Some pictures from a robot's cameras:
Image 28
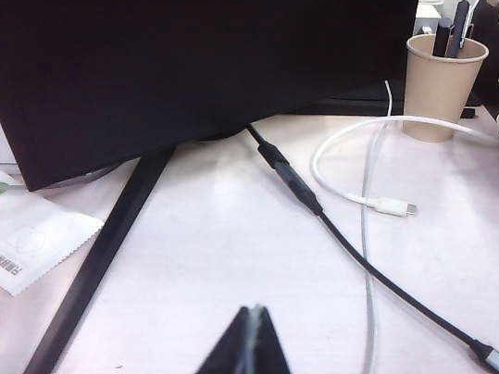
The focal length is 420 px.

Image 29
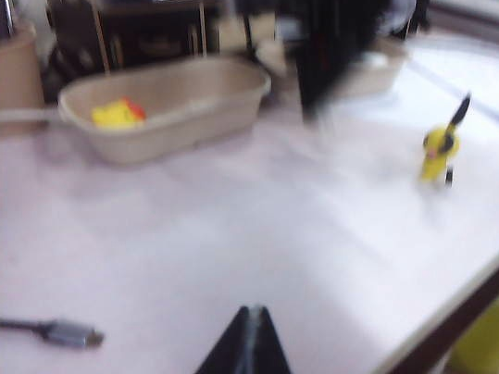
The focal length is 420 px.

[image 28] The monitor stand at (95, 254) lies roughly 9.4 inches from the fingertips.
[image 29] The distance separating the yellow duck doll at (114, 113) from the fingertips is 12.4 inches.
